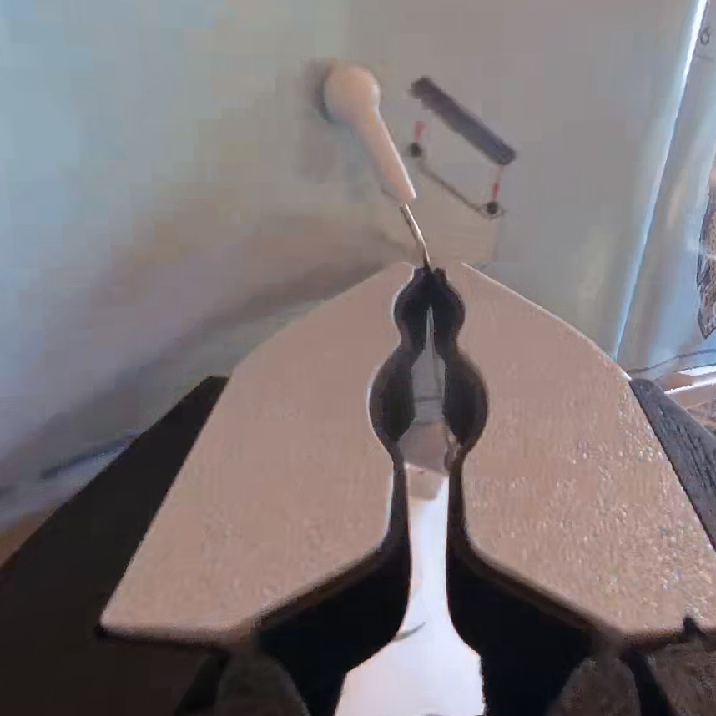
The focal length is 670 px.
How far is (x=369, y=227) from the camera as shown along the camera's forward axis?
0.133m

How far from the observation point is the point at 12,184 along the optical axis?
0.091m

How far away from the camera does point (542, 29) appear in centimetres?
13.8

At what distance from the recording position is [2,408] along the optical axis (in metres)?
0.103

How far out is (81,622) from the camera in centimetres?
6.9

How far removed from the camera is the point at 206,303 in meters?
0.119
